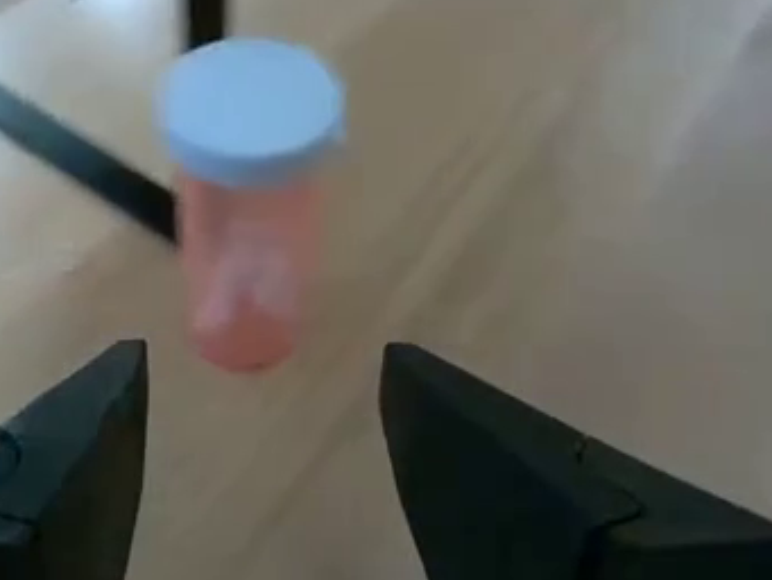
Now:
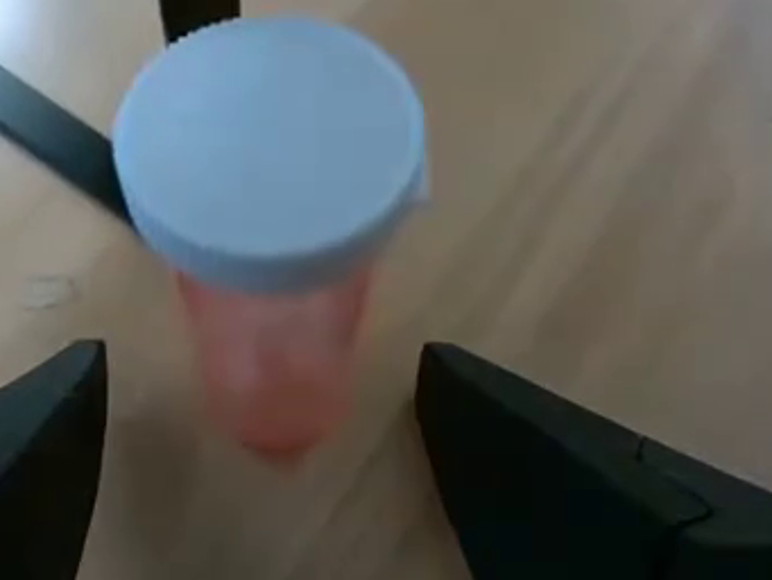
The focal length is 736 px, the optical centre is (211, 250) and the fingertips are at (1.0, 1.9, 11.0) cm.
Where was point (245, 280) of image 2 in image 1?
[234, 173]
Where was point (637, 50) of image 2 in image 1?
[510, 108]
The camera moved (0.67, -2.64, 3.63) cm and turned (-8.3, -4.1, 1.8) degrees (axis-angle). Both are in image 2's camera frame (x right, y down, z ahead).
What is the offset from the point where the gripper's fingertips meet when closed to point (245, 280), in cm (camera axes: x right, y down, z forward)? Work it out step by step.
In image 1: (234, 173)
Lens distortion: small
With the camera's turn undone = (234, 173) rotated by (8.3, 4.1, -1.8) degrees = (284, 61)
Parallax in y = 61 - 280 = -219 px
Pixels from centre = 61 - 250 = -189 px
Depth = (focal length × move down - pixels from centre × move ahead) / parallax = (736 × (-2.64) - (-189) × 3.63) / (-219) = (-1943.04 - (-686.07)) / (-219) = -1256.97 / (-219) = 5.7 cm
Right of the camera = (x - centre x) × depth / focal length = (245 - 211) × 5.7 / 736 = 0.3 cm
Down from the camera = (y - centre y) × depth / focal length = (280 - 250) × 5.7 / 736 = 0.2 cm
Offset = (right, down, depth) - fingertips = (0.3, 0.2, 5.7) - (1.0, 1.9, 11.0) = (-0.7, -1.7, -5.3) cm
Would closing now pinch that exact spot? no
